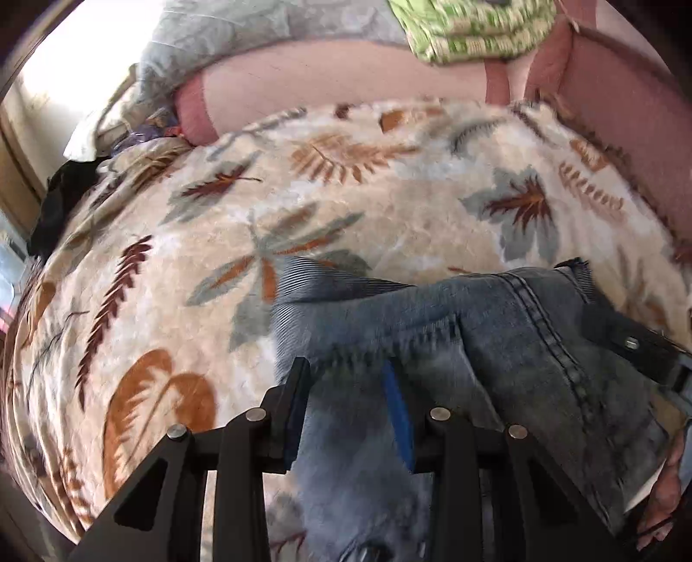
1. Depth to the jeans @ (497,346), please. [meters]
0.106 m
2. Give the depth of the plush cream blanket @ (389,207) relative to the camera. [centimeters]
23.9 cm
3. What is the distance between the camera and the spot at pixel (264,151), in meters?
0.338 m
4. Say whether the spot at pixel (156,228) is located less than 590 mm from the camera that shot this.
Yes
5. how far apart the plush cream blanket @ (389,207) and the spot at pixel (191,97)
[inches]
21.0 in
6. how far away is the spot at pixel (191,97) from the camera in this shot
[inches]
15.0 in
